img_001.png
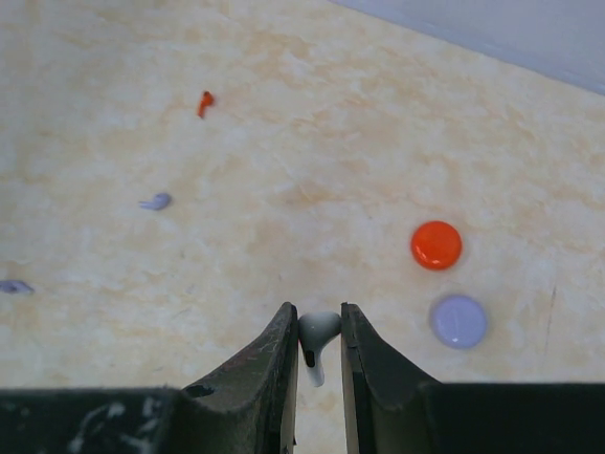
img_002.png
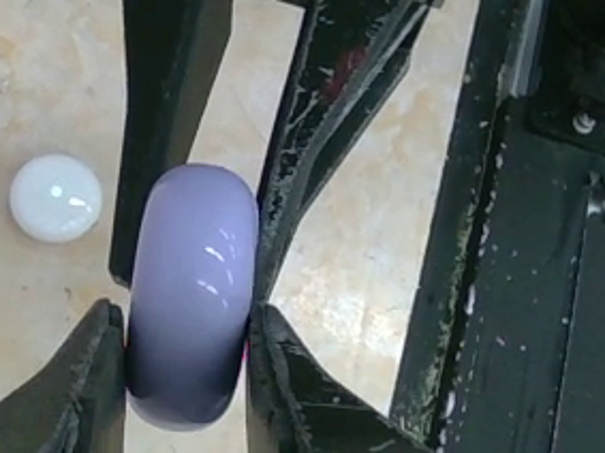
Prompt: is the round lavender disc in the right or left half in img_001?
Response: Right

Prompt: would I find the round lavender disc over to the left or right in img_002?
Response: Left

